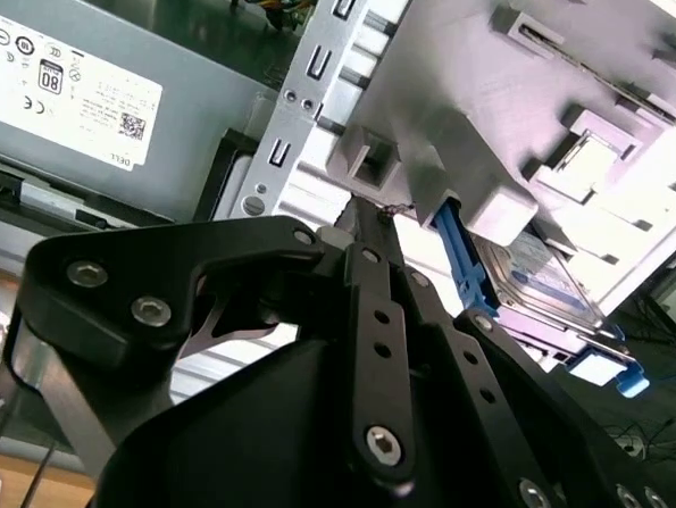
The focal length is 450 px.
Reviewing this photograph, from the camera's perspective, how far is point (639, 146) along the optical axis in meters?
0.335

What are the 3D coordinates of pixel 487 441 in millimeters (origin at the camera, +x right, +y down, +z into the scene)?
(24, 30, 71)

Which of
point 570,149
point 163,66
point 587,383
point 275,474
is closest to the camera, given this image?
point 275,474

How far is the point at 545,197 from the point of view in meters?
0.371

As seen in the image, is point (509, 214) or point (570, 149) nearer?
point (509, 214)

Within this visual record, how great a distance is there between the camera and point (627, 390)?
265 mm

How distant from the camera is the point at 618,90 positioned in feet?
1.008

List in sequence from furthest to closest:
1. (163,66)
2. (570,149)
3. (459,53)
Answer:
(570,149), (459,53), (163,66)

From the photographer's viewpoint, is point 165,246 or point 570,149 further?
point 570,149

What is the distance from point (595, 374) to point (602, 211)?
17.8 cm

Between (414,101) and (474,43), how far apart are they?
5.5cm

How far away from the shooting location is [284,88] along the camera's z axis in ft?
0.538

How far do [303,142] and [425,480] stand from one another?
0.443 feet

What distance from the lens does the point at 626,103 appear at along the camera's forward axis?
1.049 feet

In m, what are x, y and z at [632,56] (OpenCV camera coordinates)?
(0.205, -0.138, 0.312)

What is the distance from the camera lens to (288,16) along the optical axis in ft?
0.947

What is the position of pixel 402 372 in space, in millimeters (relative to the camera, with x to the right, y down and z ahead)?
(12, 21, 80)

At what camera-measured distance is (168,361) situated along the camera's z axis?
0.072 m

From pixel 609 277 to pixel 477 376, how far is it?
40.9 cm

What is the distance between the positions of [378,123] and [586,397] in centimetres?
178.1

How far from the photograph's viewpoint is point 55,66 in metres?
0.174

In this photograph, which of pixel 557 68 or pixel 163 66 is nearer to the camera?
pixel 163 66

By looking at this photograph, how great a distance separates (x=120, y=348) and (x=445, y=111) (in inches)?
12.39
